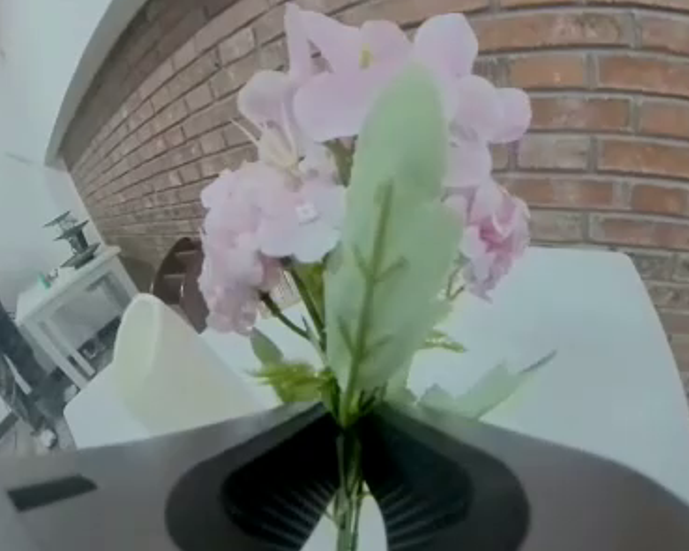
### Relative to the camera, is the spot at (135, 137) farther off than the spot at (544, 163)? Reply YES or NO.
YES

### which of the spot at (544, 155) and the spot at (361, 279) does the camera see from farther away
The spot at (544, 155)

### Find the depth of the spot at (219, 296).
About 4.1 inches

### What's the distance to the spot at (447, 243) from the camera position?
About 3.0 inches

### So how far away from us is the spot at (185, 282) in this picture?
About 16.9 inches

### Estimate how far the spot at (185, 282) lies from the spot at (219, 296) in the physical scene.
About 15.3 inches

